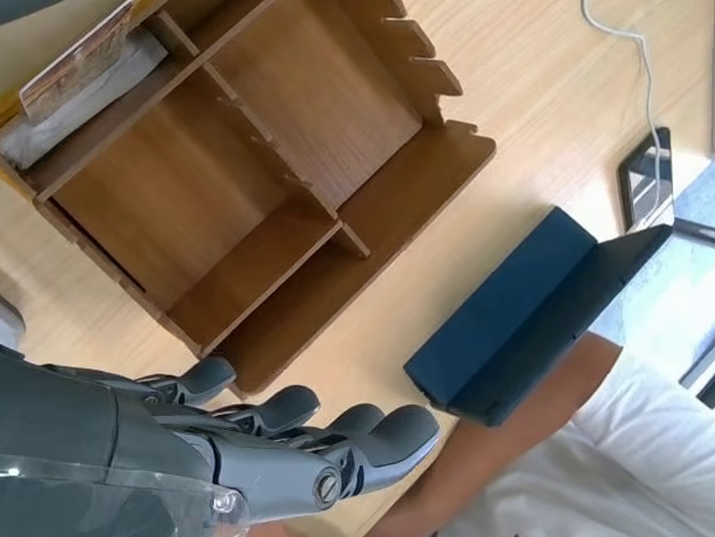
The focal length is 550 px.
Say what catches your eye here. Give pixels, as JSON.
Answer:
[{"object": "box", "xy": [263, 157]}]

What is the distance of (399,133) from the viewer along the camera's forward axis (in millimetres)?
355

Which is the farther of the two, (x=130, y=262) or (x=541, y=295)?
(x=541, y=295)

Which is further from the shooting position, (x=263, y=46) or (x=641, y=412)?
(x=641, y=412)

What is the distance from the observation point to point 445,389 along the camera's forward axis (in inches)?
22.07

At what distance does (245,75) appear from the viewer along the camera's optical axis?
1.015 feet

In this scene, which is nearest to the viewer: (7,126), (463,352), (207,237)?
(7,126)

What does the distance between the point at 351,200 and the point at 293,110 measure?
0.065 metres

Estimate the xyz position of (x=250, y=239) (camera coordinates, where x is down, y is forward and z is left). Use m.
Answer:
(-0.017, 0.315, 0.063)

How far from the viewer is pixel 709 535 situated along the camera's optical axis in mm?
635

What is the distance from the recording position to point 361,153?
1.131 ft

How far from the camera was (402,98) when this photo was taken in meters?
0.353

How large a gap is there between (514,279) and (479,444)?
204 millimetres

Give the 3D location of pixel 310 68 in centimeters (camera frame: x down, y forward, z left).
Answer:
(-11.8, 32.5, 2.8)

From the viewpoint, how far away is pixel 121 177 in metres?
0.285

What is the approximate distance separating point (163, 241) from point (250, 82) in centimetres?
10.4

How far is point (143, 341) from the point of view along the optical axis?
0.376 meters

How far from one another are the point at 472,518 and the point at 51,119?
0.750 m
